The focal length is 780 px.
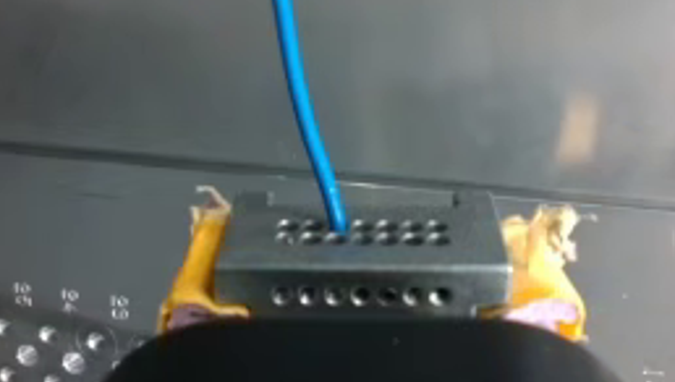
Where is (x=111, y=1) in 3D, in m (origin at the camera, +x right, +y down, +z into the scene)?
(-0.072, -0.061, 0.253)

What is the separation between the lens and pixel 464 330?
85 mm

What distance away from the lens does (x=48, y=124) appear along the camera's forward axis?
0.893 ft

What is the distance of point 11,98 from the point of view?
274mm

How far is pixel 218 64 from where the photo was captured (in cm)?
24.8

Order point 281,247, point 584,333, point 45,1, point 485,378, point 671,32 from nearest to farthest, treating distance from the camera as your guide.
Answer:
point 485,378, point 281,247, point 671,32, point 584,333, point 45,1

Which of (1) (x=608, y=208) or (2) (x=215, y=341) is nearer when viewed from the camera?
(2) (x=215, y=341)

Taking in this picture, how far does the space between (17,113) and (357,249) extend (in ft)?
0.657

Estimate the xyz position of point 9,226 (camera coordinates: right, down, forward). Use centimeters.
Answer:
(-11.9, 1.3, 28.8)

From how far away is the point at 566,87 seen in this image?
0.218 metres

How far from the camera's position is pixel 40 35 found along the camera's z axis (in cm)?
26.4

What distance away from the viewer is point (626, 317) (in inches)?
9.04

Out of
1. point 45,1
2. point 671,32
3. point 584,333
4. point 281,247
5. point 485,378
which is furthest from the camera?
point 45,1

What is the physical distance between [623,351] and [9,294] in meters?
0.217

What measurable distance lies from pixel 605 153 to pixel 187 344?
0.543 ft

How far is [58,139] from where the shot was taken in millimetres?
272

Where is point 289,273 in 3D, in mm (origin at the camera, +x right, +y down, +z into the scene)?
(-7, 12, 111)

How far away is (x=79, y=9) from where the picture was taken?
0.257 metres

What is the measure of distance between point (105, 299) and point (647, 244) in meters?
0.184

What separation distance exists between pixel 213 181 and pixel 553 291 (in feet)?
0.532

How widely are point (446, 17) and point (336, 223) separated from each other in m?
0.122

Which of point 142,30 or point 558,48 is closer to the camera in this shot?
point 558,48

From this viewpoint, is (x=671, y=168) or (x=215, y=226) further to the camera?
(x=671, y=168)
